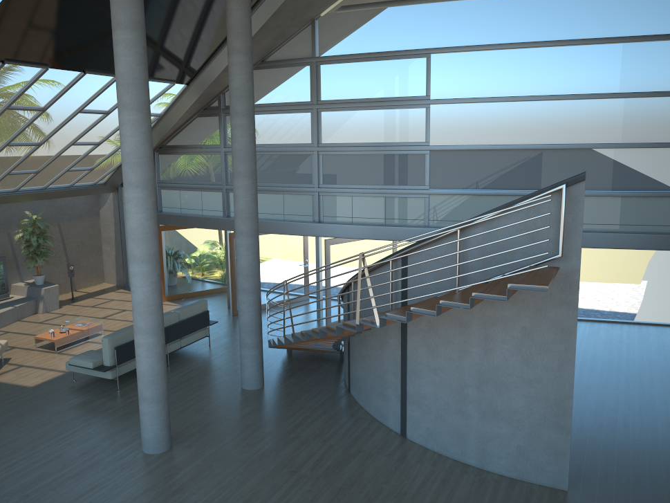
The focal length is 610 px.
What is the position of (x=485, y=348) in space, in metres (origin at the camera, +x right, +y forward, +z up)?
(1.78, 7.28, -1.15)

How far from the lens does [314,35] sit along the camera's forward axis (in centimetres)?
1282

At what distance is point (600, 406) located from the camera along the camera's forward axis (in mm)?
9295

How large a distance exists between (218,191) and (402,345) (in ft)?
26.2

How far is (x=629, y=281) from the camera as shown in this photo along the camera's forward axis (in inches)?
686

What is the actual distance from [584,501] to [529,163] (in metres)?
6.70

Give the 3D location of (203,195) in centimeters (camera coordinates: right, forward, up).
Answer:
(-323, 1504, 138)

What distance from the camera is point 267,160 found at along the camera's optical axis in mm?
13910

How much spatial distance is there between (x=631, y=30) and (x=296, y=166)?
6988mm

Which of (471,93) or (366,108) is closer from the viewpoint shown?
(471,93)

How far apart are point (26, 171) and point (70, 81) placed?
3.65m

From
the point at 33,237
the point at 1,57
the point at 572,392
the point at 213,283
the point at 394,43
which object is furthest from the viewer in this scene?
the point at 213,283

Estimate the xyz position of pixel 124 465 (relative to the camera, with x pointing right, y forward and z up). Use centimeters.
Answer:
(-266, 772, -270)

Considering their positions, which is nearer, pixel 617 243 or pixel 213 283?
pixel 617 243

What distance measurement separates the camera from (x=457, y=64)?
1186cm

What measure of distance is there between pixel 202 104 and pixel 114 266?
19.9 feet

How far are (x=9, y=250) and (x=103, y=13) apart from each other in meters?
8.46

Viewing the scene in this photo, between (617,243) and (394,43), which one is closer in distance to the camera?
(617,243)

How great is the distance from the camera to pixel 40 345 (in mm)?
12459

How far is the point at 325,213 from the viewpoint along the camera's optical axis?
13441mm

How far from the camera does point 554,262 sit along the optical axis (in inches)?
264

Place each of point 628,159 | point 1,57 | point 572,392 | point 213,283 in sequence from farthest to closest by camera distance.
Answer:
point 213,283, point 628,159, point 1,57, point 572,392

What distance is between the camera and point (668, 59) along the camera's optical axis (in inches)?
427
